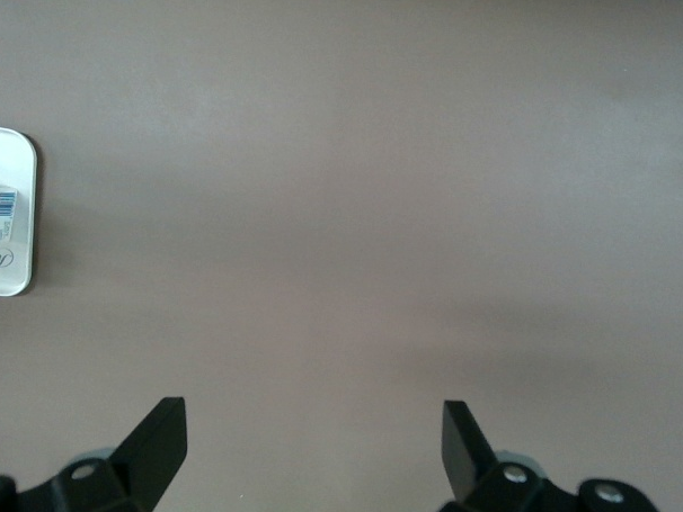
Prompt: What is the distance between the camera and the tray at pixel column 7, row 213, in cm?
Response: It's 56.5 centimeters away.

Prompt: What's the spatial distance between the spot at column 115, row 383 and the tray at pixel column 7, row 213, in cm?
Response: About 26.6 centimeters, straight-line.

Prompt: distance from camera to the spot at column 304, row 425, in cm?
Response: Looks like 62.0 centimeters.

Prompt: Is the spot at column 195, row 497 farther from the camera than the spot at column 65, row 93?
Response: yes

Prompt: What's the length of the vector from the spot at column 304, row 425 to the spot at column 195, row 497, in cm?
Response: Roughly 20.1 centimeters in a straight line.

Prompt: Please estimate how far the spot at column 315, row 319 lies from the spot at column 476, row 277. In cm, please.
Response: Looks like 22.3 centimeters.

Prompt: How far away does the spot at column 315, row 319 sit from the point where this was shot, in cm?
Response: Its depth is about 59.4 centimeters.

